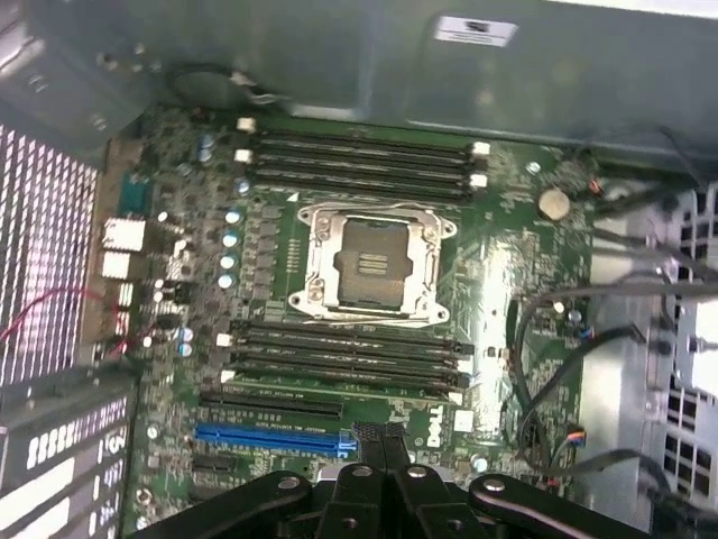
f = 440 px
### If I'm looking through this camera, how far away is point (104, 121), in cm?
approx. 22.5 cm

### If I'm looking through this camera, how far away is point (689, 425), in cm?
approx. 27.5 cm

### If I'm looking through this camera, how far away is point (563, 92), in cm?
approx. 22.2 cm

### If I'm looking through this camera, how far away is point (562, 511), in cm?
approx. 9.0 cm

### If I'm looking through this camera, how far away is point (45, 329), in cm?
approx. 22.0 cm

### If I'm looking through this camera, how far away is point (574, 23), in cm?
approx. 16.5 cm

